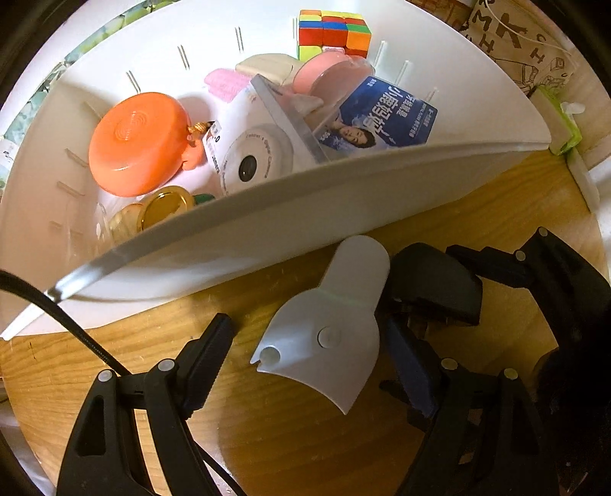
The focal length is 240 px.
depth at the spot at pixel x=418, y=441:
10.5 cm
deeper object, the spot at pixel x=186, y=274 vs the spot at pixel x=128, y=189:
The spot at pixel x=128, y=189
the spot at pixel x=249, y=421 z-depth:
10.6 cm
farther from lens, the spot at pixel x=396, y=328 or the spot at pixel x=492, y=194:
The spot at pixel x=492, y=194
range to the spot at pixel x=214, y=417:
10.5 cm
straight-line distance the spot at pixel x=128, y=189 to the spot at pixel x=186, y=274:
8.5 cm
